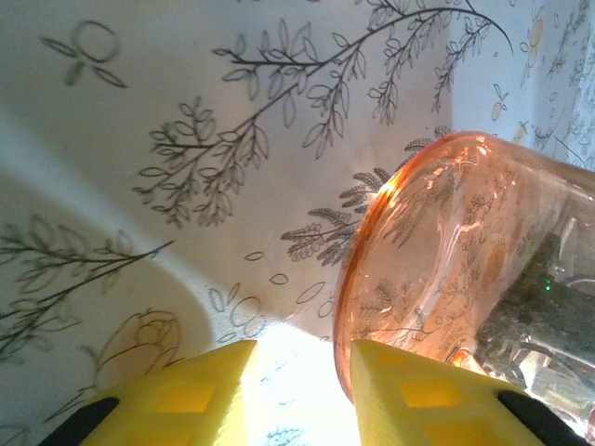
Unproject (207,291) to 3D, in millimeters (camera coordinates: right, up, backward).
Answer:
(-21, -15, -81)

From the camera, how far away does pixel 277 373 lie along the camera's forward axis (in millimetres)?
108

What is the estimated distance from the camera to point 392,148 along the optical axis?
113 mm

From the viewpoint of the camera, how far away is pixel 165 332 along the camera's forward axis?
0.252 feet

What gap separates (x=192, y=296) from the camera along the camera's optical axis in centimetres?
7.9

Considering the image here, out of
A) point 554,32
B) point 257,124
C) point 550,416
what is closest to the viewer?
point 550,416

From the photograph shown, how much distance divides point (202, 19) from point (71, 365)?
66mm

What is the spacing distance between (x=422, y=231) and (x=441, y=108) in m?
0.04

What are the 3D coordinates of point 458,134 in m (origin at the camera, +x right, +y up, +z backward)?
(0.059, 0.033, -0.135)

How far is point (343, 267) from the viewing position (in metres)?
0.12

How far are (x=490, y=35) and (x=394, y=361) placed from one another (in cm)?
12.6

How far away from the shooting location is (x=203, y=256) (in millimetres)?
78

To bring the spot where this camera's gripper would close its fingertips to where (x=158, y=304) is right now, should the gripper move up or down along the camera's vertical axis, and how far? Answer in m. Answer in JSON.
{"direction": "up", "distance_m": 0.018}

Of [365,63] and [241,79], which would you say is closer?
[241,79]

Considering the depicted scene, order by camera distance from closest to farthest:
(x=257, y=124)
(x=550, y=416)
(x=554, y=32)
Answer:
1. (x=550, y=416)
2. (x=257, y=124)
3. (x=554, y=32)

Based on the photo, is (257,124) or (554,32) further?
(554,32)

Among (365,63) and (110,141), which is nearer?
(110,141)

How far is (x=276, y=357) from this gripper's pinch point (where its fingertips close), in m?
0.01

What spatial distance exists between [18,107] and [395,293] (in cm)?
11.4

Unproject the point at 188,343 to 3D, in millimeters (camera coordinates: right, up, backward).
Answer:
(-25, -27, -82)

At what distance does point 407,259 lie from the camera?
0.412ft

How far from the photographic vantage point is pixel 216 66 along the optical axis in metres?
0.07

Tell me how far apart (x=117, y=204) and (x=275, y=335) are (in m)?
0.06

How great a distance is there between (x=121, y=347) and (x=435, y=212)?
104 mm

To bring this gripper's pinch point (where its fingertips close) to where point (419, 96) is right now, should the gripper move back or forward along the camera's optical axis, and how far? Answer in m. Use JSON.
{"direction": "forward", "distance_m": 0.021}

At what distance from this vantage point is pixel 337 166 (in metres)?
0.10

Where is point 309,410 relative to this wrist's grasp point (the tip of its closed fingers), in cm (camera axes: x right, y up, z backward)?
(0.1, -3.1, -3.3)
